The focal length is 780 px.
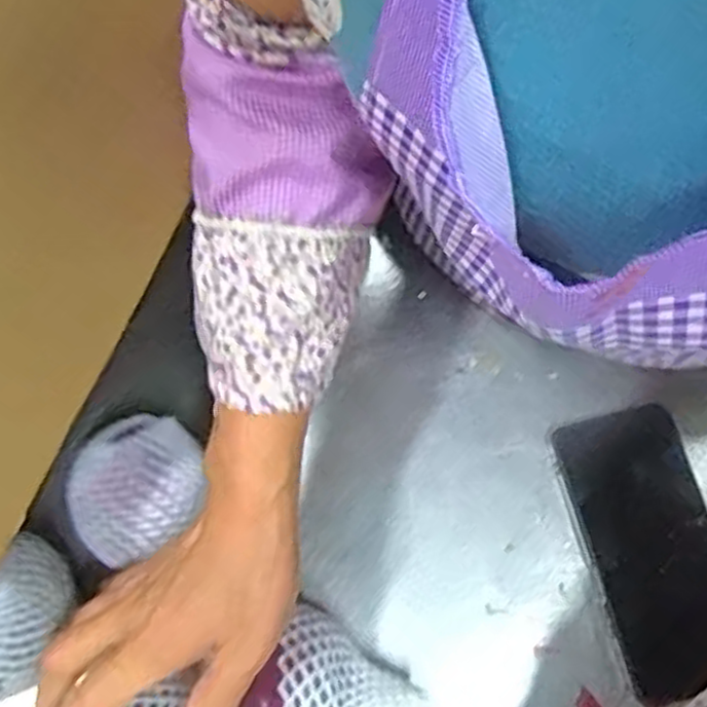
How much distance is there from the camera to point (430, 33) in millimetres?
230

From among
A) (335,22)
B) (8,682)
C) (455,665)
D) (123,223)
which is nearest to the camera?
(335,22)

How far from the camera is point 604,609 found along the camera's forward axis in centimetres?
46.5

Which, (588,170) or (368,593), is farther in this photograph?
(368,593)

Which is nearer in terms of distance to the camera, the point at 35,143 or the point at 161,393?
the point at 35,143

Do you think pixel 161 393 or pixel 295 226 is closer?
pixel 295 226

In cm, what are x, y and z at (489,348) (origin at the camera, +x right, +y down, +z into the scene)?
(9.0, -0.3, 51.6)

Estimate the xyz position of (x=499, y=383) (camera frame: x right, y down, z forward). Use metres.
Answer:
(0.096, 0.020, 0.512)

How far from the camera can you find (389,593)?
0.477 m

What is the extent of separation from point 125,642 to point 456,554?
0.689 ft

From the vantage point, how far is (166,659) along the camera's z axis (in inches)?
14.06

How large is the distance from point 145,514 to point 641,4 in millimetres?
343

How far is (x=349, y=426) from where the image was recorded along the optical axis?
51.3 cm

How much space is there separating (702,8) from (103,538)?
1.220ft

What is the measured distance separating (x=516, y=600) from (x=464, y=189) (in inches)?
11.45

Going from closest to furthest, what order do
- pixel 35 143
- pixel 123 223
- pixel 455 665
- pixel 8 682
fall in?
1. pixel 35 143
2. pixel 123 223
3. pixel 8 682
4. pixel 455 665

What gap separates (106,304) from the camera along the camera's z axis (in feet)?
1.192

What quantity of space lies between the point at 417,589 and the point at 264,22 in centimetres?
33.0

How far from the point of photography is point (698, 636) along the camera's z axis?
45.6 cm

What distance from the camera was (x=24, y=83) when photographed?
32.1 cm

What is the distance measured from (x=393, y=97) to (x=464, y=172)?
0.036 m

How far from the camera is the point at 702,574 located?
1.536 ft

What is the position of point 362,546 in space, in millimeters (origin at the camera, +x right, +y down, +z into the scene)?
(5, 121, 487)
